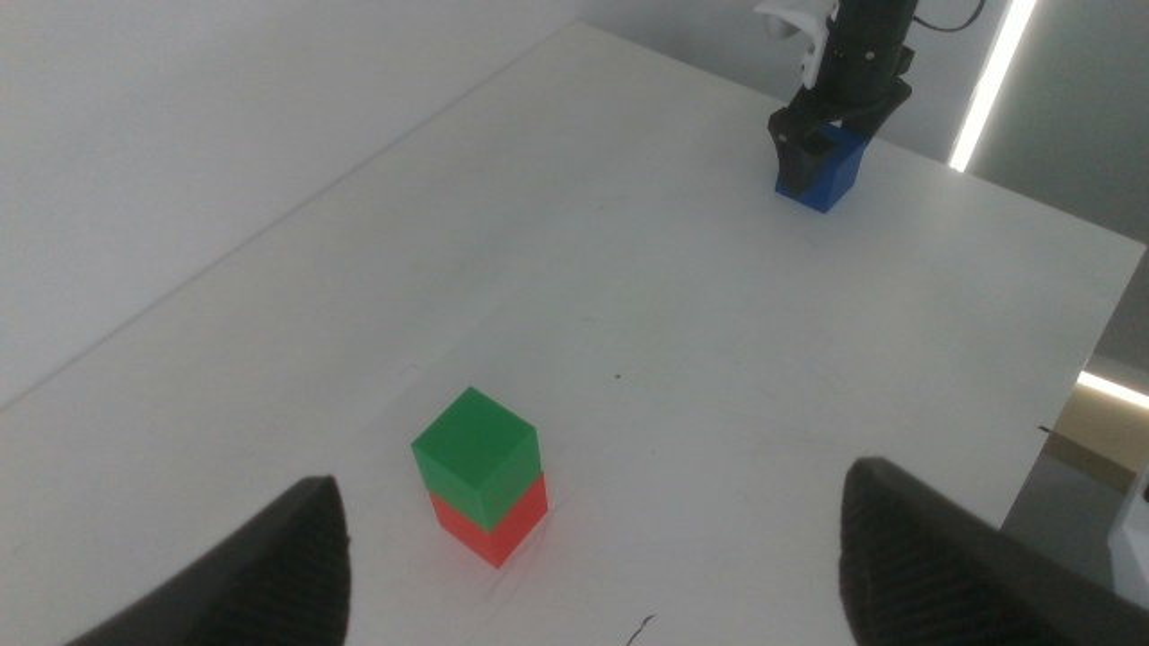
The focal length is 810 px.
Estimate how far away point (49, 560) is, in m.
0.561
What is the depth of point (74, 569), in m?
0.555
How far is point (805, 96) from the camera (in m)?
0.621
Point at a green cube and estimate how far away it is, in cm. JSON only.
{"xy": [476, 447], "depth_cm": 43.6}
